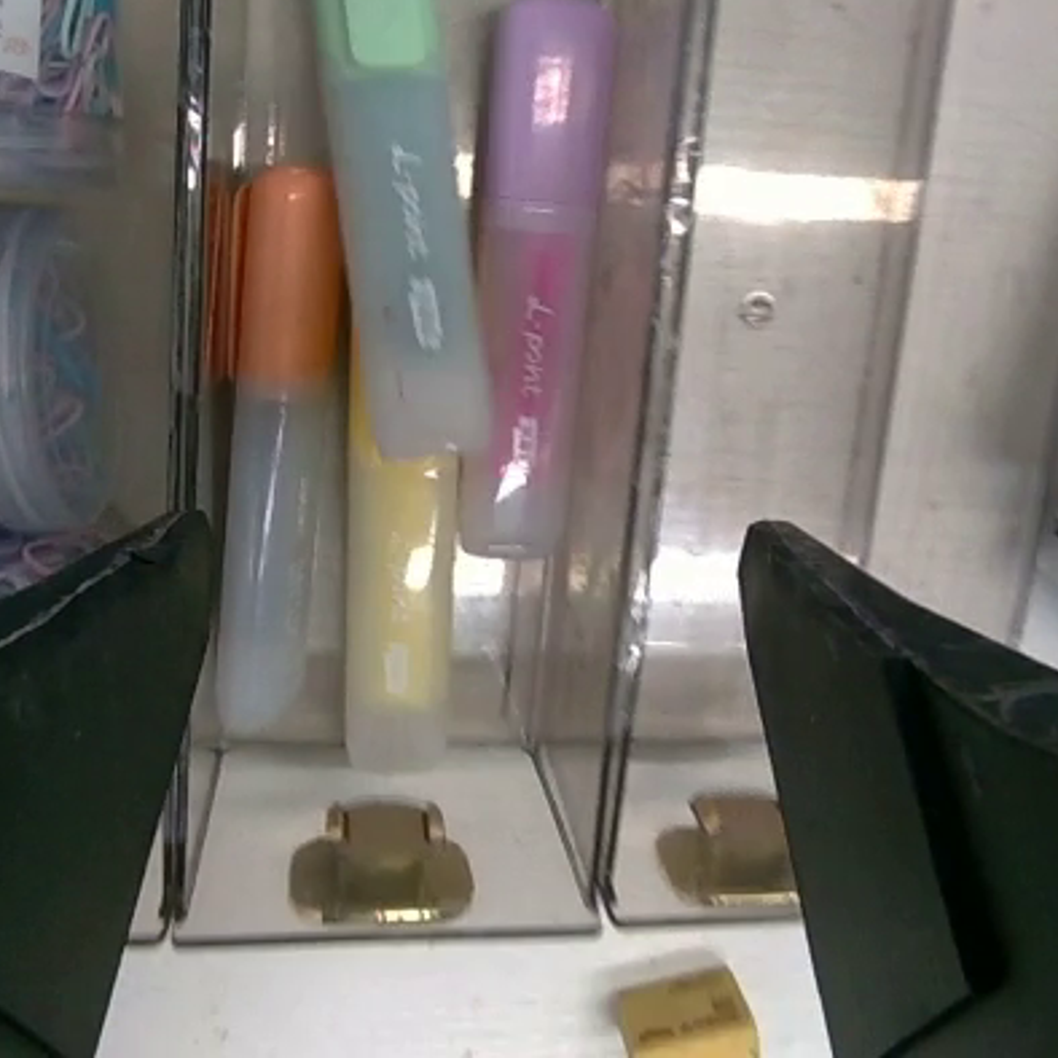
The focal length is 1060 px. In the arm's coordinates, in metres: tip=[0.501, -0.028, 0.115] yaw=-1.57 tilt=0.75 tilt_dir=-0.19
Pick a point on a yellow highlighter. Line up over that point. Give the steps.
Yellow highlighter: at (404, 500)
Where the gripper would land: (432, 462)
Offset right in the image ≈ -0.005 m
Offset up in the image ≈ -0.011 m
Image right, in the arm's axes = (cos(yaw), sin(yaw)) = (cos(-1.57), sin(-1.57)) = (0.001, -1.000)
Image up, in the arm's axes = (-sin(yaw), cos(yaw)) = (1.000, 0.001)
Move = offset right × image right + offset up × image up = -0.005 × (0.001, -1.000) + (-0.011) × (1.000, 0.001) = (-0.011, 0.005) m
Goal = tip + move = (0.501, -0.028) + (-0.011, 0.005) = (0.490, -0.023) m
Distance to move = √((-0.011)² + 0.005²) = 0.012 m
Already lined up (within 0.02 m)? 0.012 < 0.02, so yes
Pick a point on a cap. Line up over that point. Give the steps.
Cap: at (551, 79)
Where the gripper would land: (432, 462)
Offset right in the image ≈ 0.024 m
Offset up in the image ≈ 0.075 m
Image right, in the arm's axes = (cos(yaw), sin(yaw)) = (cos(-1.57), sin(-1.57)) = (0.001, -1.000)
Image up, in the arm's axes = (-sin(yaw), cos(yaw)) = (1.000, 0.001)
Move = offset right × image right + offset up × image up = 0.024 × (0.001, -1.000) + 0.075 × (1.000, 0.001) = (0.075, -0.024) m
Goal = tip + move = (0.501, -0.028) + (0.075, -0.024) = (0.576, -0.052) m
Distance to move = √(0.075² + (-0.024)²) = 0.079 m
Already lined up (within 0.02 m)? 0.079 ≥ 0.02, so no
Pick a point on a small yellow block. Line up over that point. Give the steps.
Small yellow block: at (688, 1016)
Where the gripper would land: (432, 462)
Offset right in the image ≈ 0.067 m
Offset up in the image ≈ -0.152 m
Image right, in the arm's axes = (cos(yaw), sin(yaw)) = (cos(-1.57), sin(-1.57)) = (0.001, -1.000)
Image up, in the arm's axes = (-sin(yaw), cos(yaw)) = (1.000, 0.001)
Move = offset right × image right + offset up × image up = 0.067 × (0.001, -1.000) + (-0.152) × (1.000, 0.001) = (-0.152, -0.067) m
Goal = tip + move = (0.501, -0.028) + (-0.152, -0.067) = (0.349, -0.095) m
Distance to move = √((-0.152)² + (-0.067)²) = 0.166 m
Already lined up (within 0.02 m)? 0.166 ≥ 0.02, so no
